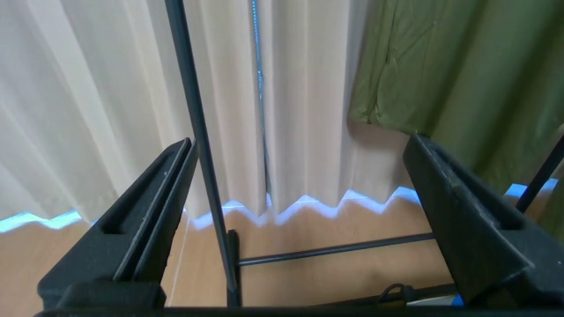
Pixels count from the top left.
Between pixel (231, 135) and pixel (232, 228), how much farther out is the latter? about 6.2 inches
Between pixel (232, 58) and pixel (441, 266), how much farther out is the latter? about 8.4 inches
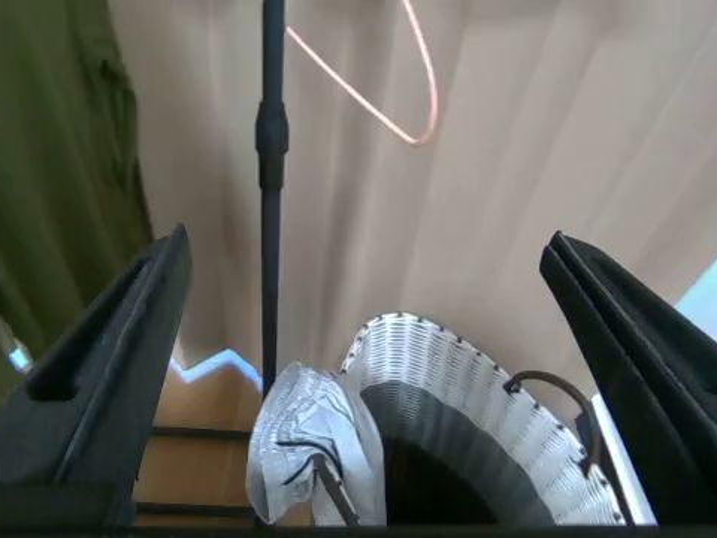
Between pixel (483, 371) and pixel (227, 434), how much farther out is the latter? about 11.2 inches
